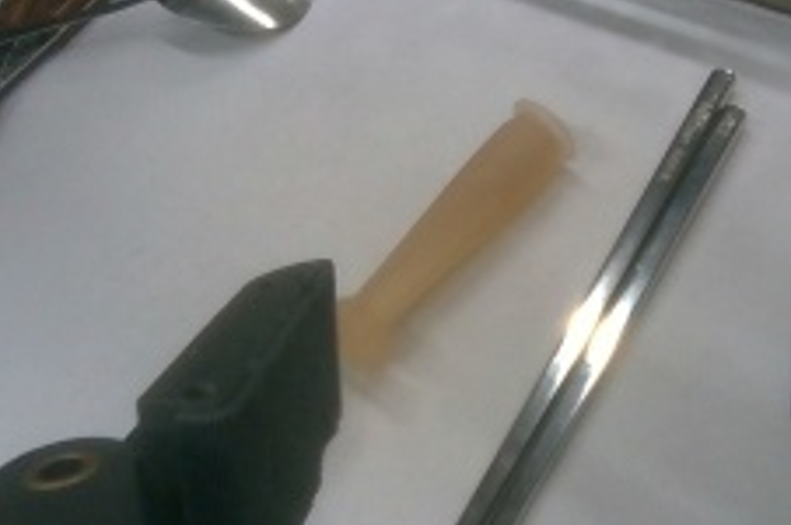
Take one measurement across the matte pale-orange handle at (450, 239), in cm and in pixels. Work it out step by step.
Real size ≈ 1.8 cm
Endpoints: (422, 214), (473, 261)
Size in pixels = sqrt((473 - 422)^2 + (261 - 214)^2) = 69 px
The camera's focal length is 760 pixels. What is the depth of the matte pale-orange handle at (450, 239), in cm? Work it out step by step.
Distance from the camera = focal length * real size / size in pixels = 760 * 1.8 / 69 = 19.8 cm
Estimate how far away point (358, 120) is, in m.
0.230
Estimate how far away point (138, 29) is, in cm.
27.4
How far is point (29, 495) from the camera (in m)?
0.062
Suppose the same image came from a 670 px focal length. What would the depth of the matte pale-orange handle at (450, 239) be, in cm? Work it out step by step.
Distance from the camera = focal length * real size / size in pixels = 670 * 1.8 / 69 = 17.5 cm
